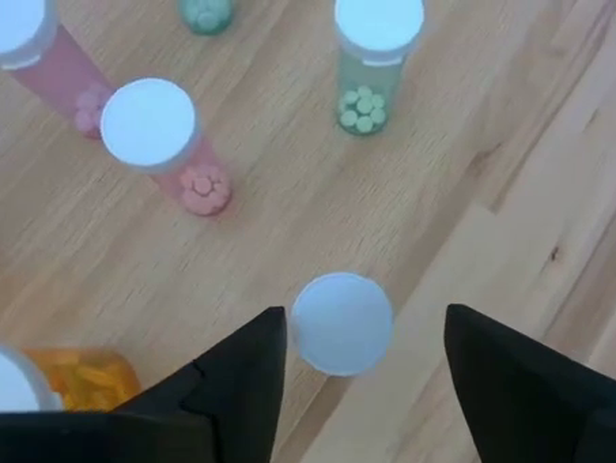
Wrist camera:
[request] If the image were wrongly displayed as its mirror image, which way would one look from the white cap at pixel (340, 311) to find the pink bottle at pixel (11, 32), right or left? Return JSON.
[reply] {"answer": "right"}
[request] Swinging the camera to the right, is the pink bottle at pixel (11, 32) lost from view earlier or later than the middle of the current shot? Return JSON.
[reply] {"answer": "earlier"}
